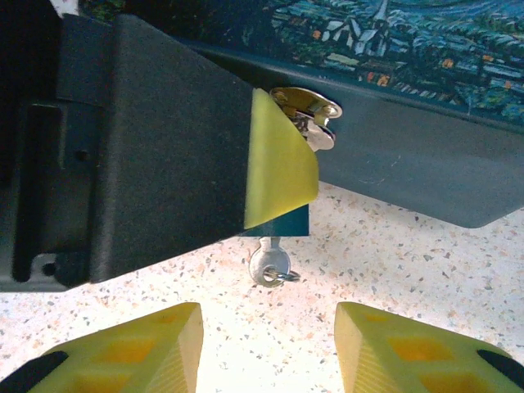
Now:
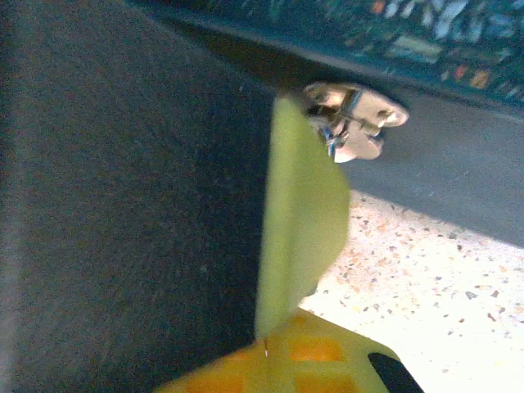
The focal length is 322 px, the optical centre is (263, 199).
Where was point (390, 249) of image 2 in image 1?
[360, 222]
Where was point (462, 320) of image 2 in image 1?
[421, 279]
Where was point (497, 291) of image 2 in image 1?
[449, 253]
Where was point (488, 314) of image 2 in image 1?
[442, 273]
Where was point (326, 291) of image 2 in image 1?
[307, 261]
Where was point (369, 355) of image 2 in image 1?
on the gripper
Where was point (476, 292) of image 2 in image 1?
[431, 255]
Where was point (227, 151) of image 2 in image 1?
moved
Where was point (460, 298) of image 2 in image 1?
[419, 260]
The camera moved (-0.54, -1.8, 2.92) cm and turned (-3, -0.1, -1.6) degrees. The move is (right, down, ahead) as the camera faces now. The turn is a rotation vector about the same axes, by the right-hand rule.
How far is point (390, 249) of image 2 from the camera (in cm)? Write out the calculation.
Match in image 1: (360, 222)
Lens distortion: small
With the camera's turn undone = (360, 222) rotated by (3, 0.1, 1.6) degrees = (360, 208)
Shift in y = 208 - 249 = -41 px
Pixels from centre = 208 - 199 = 9 px
Depth = (focal length · move down - pixels from centre · move ahead) / shift = (322 · (-1.8) - 9 · 2.92) / (-41) = (-579.6 - 26.28) / (-41) = -605.88 / (-41) = 14.8 cm
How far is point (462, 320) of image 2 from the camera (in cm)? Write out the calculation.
Match in image 1: (421, 279)
Lens distortion: small
With the camera's turn undone = (421, 279) rotated by (3, 0.1, 1.6) degrees = (418, 266)
Shift in y = 266 - 320 = -54 px
Pixels from centre = 266 - 199 = 67 px
Depth = (focal length · move down - pixels from centre · move ahead) / shift = (322 · (-1.8) - 67 · 2.92) / (-54) = (-579.6 - 195.64) / (-54) = -775.24 / (-54) = 14.4 cm
